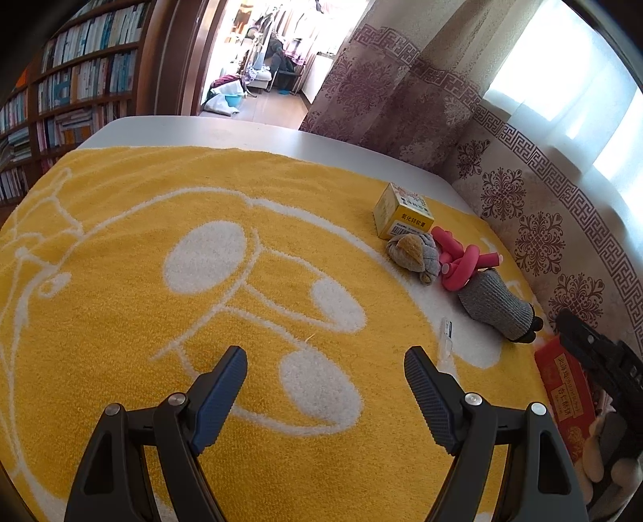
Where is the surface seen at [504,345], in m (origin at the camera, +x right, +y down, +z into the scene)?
(0.203, 0.071, 0.220)

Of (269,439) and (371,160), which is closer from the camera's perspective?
(269,439)

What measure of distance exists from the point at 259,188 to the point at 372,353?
0.611ft

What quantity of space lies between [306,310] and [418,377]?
0.287 feet

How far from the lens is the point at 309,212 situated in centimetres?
23.2

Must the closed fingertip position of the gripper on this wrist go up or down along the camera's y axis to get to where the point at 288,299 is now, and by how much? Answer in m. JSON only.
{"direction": "up", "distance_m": 0.024}

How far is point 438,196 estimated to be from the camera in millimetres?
436

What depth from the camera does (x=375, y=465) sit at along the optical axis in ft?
0.362

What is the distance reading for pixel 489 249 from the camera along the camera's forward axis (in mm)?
367

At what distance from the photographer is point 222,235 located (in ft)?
0.575

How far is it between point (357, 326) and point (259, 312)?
0.220ft

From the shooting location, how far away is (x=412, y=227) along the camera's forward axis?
0.234 meters

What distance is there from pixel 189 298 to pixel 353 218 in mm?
181

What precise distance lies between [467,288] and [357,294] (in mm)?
119

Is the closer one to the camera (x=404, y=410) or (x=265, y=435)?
(x=265, y=435)

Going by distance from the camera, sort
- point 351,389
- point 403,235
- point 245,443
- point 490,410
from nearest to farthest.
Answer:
point 490,410 → point 245,443 → point 351,389 → point 403,235

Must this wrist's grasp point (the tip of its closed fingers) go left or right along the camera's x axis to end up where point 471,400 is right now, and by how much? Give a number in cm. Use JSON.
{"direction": "right", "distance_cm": 5.1}

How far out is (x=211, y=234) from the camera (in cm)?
17.2

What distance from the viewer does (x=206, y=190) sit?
7.86 inches

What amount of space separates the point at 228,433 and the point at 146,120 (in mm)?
475

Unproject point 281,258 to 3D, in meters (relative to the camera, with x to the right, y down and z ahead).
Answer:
(-0.033, -0.018, 0.182)

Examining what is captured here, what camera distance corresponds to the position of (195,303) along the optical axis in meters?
0.135

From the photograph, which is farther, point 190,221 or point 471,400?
point 190,221

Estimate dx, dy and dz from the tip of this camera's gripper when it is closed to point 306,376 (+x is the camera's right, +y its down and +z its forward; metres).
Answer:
(-0.010, 0.018, 0.003)

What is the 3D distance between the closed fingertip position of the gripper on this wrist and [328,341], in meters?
0.023

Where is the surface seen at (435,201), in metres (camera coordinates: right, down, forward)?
(0.197, -0.146, 0.395)

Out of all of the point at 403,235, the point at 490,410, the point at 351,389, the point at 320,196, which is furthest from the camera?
the point at 320,196
